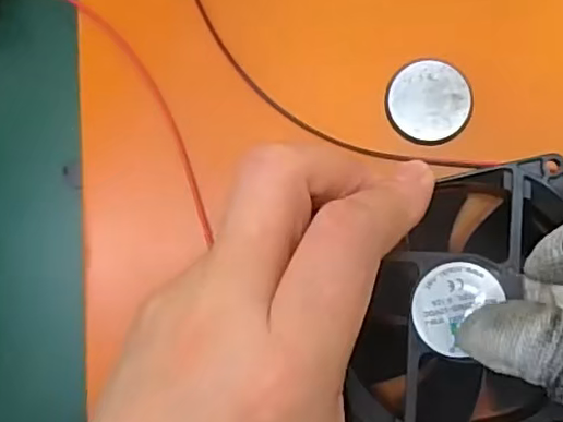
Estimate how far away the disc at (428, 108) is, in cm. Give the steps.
Opposite edges: (384, 102), (473, 102)
Actual span ≈ 3.1 cm
Apparent span = 473 - 384 = 89 px
Focal length ≈ 680 px
Distance = focal length × actual span / apparent span = 680 × 3.1 / 89 = 23.7 cm
